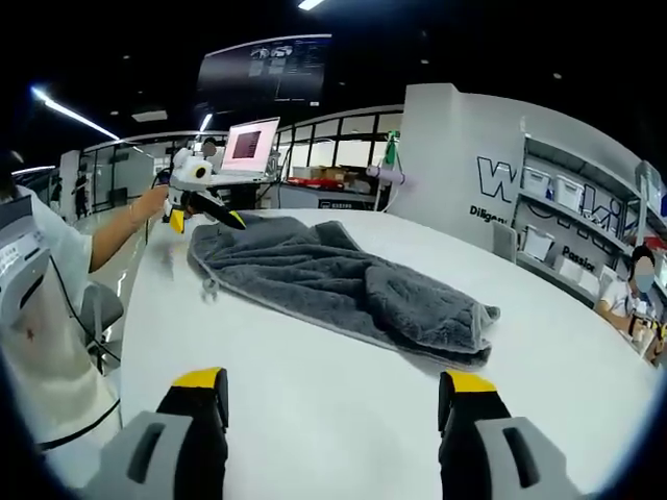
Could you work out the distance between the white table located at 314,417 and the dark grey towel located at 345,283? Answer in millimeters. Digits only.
182
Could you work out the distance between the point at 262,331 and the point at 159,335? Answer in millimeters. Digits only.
117
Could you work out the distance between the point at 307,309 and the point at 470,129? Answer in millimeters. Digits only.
2921
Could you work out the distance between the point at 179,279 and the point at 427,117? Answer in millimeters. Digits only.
3115
